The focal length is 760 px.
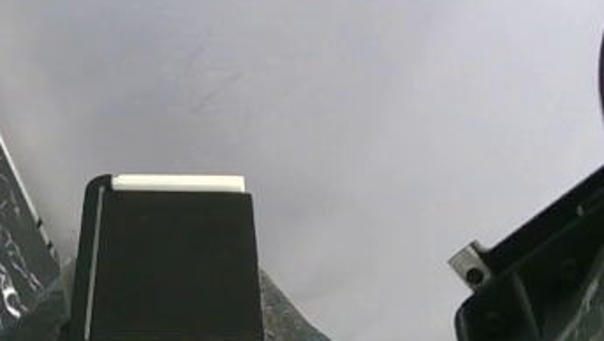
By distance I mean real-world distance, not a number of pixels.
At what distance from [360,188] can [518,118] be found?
0.557ft

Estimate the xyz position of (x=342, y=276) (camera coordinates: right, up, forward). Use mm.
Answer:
(42, -120, 871)

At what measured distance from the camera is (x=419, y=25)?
74.6 centimetres

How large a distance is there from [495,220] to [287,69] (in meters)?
0.281

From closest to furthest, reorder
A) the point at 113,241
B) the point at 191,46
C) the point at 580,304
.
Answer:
1. the point at 113,241
2. the point at 580,304
3. the point at 191,46

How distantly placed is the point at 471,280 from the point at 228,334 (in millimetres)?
205

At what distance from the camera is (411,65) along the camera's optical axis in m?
0.762

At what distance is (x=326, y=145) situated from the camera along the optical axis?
31.32 inches

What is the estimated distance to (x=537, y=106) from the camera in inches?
31.16

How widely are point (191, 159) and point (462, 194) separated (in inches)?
11.27

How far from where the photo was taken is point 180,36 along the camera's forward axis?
73.3 cm

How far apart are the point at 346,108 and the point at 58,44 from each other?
292 mm

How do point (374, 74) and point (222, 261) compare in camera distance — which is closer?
point (222, 261)

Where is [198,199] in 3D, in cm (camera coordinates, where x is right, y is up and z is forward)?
(-1.4, -0.4, 10.2)

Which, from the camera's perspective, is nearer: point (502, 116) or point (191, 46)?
point (191, 46)

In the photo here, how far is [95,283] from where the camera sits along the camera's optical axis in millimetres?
90

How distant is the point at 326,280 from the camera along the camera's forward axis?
0.874m

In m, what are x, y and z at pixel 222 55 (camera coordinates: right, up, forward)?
(-0.079, 0.113, 0.745)

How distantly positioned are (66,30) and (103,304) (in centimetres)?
68.3

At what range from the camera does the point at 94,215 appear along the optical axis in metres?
0.097

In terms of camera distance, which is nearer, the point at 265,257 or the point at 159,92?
the point at 159,92

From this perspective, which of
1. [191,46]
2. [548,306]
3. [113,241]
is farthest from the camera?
[191,46]

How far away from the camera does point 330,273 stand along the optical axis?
0.869 m
